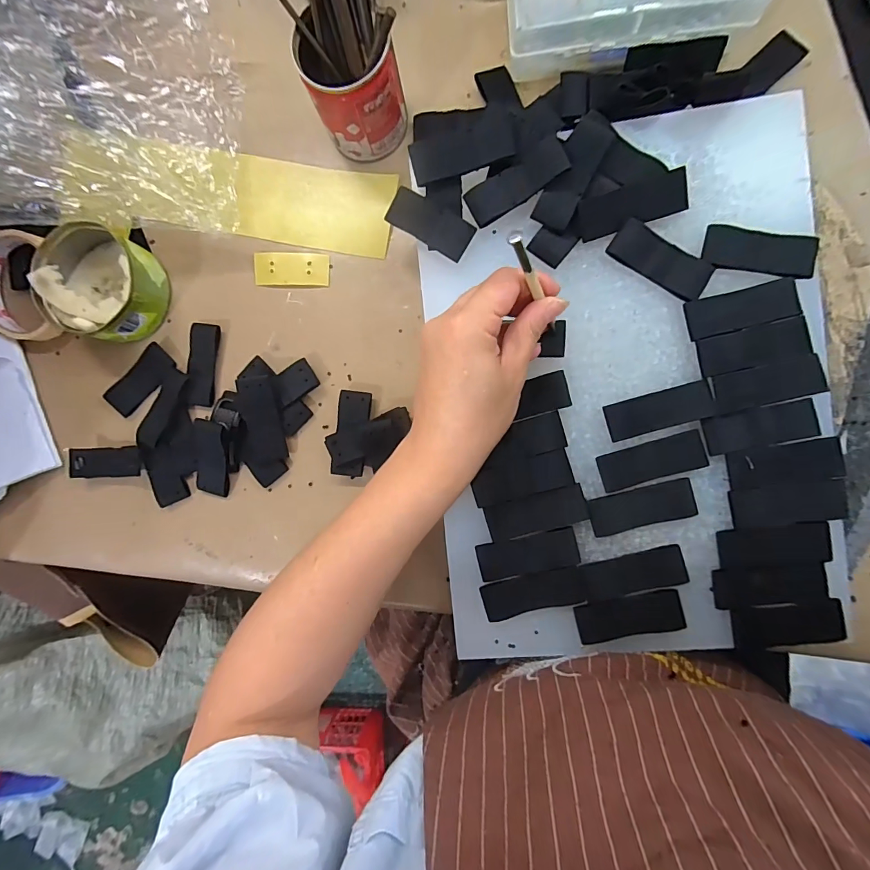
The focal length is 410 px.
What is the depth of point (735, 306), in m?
0.26
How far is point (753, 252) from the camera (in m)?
0.26
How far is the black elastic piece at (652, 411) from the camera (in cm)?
26.8
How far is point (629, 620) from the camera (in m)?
0.27
